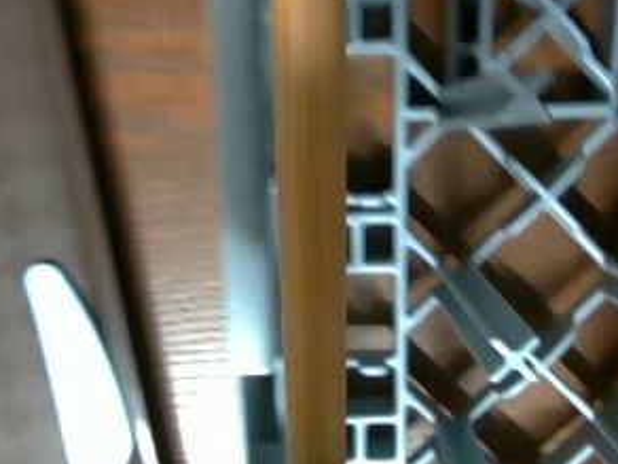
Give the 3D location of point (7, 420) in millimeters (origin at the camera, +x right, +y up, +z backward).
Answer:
(-108, -68, -243)

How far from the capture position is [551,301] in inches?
9.12

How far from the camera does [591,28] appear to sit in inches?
8.32

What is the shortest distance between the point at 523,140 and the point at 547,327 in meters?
0.064

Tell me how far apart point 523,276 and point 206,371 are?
0.114 meters

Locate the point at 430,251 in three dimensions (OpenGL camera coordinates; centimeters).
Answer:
(3.9, -0.6, -21.7)

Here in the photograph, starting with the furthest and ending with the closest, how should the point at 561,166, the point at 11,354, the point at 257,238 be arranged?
the point at 11,354 → the point at 561,166 → the point at 257,238

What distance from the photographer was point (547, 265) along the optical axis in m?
0.230

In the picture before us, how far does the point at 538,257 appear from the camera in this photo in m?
0.229

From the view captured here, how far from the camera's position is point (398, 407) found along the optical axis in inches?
8.77

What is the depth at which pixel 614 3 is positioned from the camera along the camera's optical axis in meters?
0.204

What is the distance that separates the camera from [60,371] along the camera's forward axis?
236mm

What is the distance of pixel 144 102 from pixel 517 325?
0.461 feet

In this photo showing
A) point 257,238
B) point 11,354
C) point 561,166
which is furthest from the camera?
point 11,354

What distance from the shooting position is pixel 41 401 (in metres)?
0.241

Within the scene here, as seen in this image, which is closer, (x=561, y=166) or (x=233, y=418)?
(x=561, y=166)

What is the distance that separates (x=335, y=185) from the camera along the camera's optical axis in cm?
8.1

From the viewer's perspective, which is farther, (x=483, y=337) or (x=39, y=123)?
(x=39, y=123)

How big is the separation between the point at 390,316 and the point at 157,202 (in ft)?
0.286

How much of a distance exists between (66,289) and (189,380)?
52mm

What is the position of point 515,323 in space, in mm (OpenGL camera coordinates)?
(47, -21, -154)

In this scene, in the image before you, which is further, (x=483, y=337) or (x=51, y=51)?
(x=51, y=51)

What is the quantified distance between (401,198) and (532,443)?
104 mm
